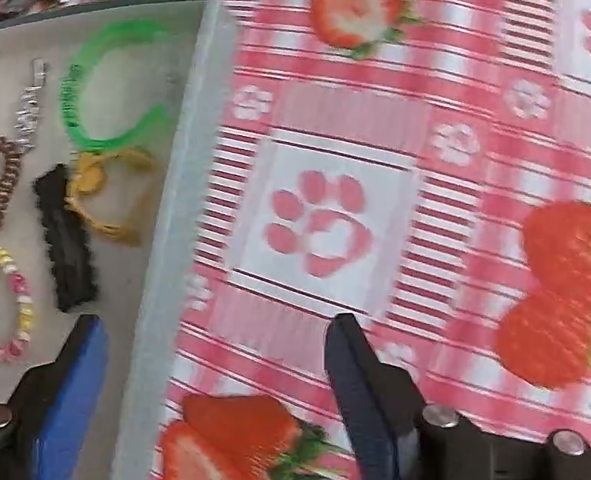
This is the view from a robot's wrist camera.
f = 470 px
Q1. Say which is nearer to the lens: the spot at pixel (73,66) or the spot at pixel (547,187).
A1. The spot at pixel (547,187).

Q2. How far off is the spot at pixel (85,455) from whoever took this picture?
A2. 213 mm.

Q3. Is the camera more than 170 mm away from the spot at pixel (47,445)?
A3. No.

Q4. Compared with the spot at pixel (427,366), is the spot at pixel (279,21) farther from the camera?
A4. Yes.

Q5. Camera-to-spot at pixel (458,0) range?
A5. 193 mm.

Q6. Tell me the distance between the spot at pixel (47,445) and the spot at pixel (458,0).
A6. 230 mm.

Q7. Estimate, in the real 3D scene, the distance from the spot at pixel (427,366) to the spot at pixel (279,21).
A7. 176 mm.

